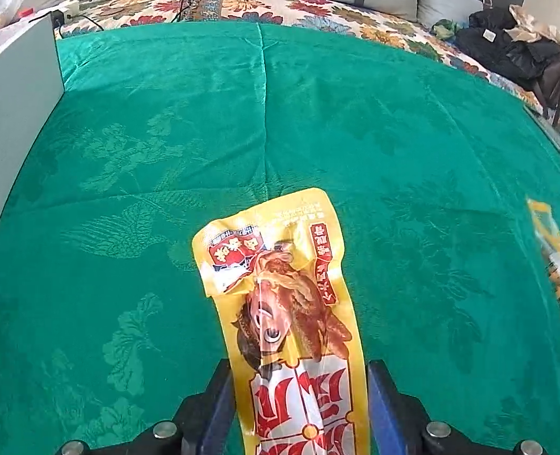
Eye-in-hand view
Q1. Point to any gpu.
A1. No gpu in view, so I can't say.

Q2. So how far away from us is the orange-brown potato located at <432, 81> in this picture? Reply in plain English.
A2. I can't see the orange-brown potato here.

